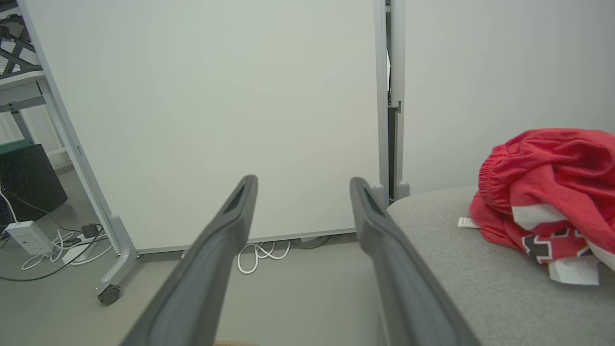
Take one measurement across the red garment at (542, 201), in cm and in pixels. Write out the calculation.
Actual size ≈ 15.3 cm
Opposite edges: (542, 129), (542, 263)
Size in the image = 263 - 129 = 134 px
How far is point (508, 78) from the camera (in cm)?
63.8
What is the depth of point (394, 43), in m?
0.622
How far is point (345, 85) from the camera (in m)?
0.664
